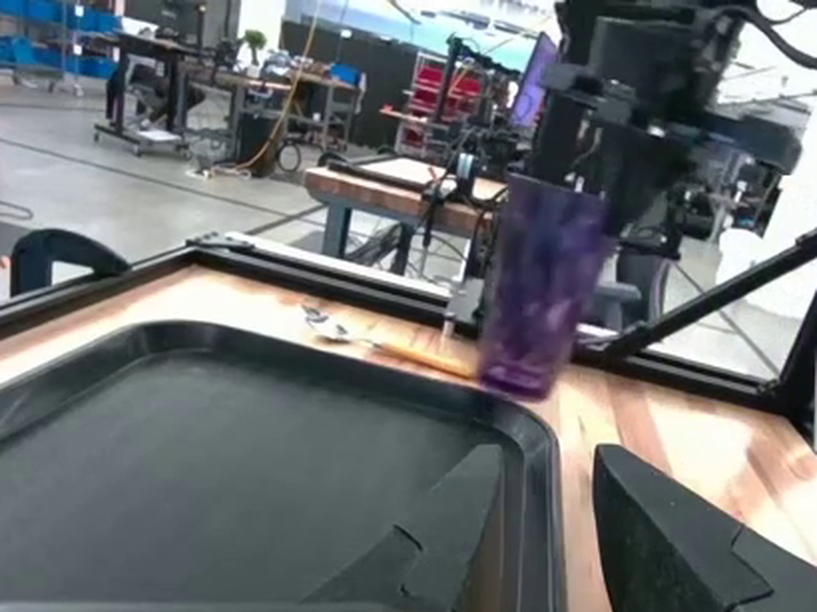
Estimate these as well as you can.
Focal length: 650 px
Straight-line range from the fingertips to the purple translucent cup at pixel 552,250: 36.3 cm.
